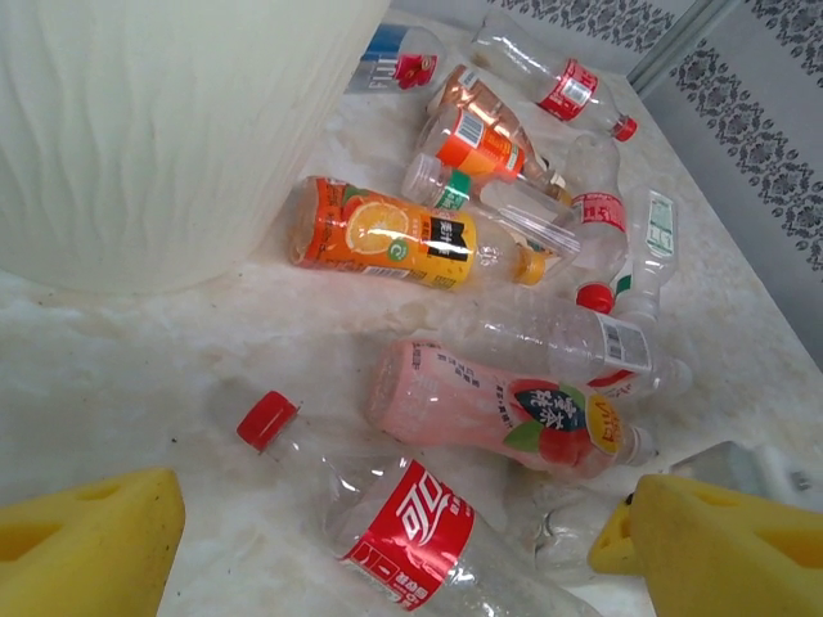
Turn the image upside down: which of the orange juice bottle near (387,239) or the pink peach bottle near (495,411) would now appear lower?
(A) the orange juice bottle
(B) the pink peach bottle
A
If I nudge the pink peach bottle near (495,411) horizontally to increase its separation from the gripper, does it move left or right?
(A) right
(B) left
A
